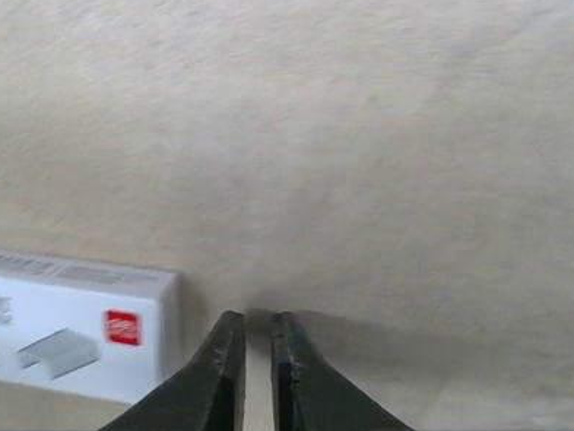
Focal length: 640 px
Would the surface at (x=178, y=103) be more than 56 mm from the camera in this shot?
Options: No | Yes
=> Yes
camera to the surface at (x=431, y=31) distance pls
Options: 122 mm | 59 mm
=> 122 mm
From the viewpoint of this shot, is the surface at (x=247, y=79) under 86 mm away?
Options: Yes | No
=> No
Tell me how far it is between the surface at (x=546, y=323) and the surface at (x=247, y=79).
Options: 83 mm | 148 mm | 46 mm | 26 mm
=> 83 mm
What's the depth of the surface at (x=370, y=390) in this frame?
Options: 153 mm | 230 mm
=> 153 mm
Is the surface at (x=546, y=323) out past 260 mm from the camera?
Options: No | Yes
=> No
